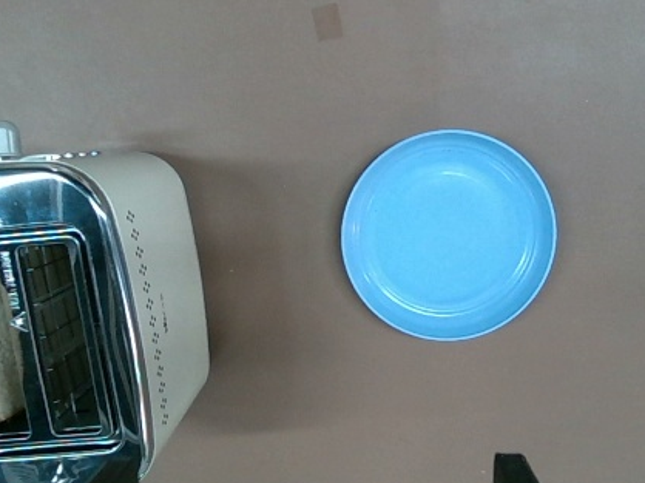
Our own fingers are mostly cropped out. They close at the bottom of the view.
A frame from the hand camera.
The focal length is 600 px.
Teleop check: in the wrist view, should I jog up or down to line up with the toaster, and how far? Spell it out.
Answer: Up five centimetres.
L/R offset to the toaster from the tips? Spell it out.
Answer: Left seventeen centimetres.
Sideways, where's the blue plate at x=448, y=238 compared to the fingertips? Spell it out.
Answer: Right nine centimetres.
